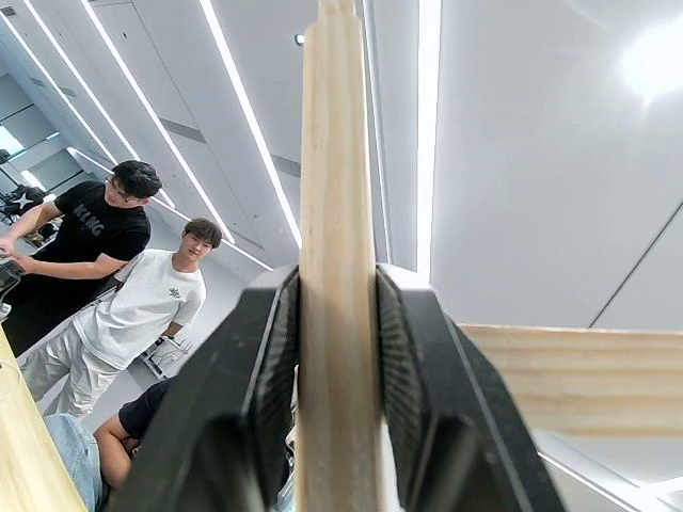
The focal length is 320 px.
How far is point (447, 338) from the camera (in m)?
0.062
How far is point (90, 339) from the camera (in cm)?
151.9
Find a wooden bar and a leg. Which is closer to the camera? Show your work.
Wooden bar: pixel (337, 474), depth ≈ 7.4 cm
Leg: pixel (48, 363), depth ≈ 149.1 cm
Comparison: 7.4 < 149.1
Answer: wooden bar
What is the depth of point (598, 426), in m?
0.095
